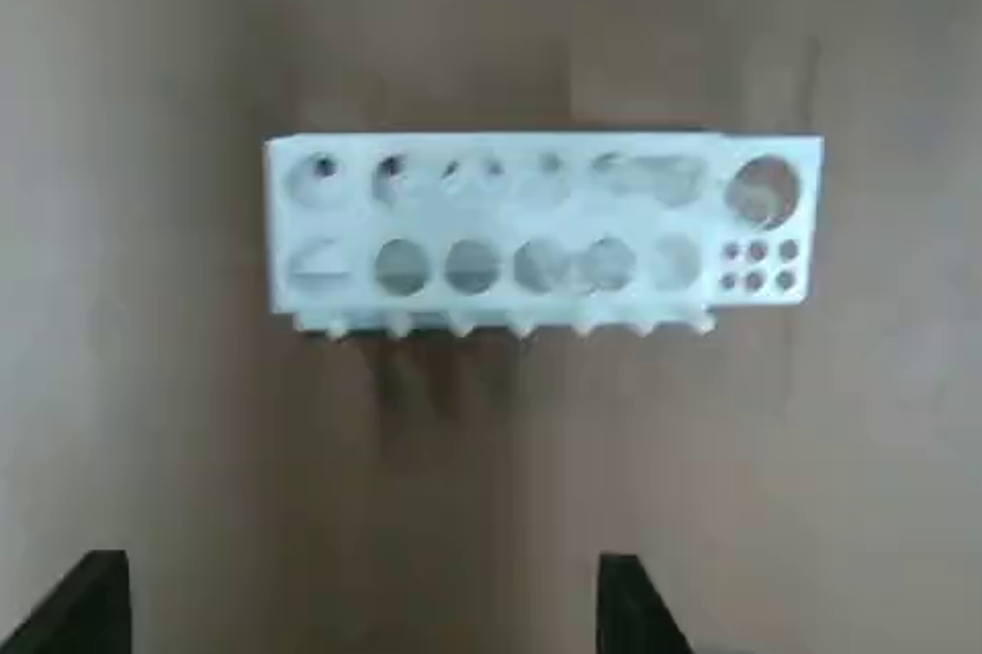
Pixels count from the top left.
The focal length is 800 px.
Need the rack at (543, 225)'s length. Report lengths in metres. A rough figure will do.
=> 0.22 metres
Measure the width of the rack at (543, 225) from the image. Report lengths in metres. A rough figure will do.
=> 0.08 metres
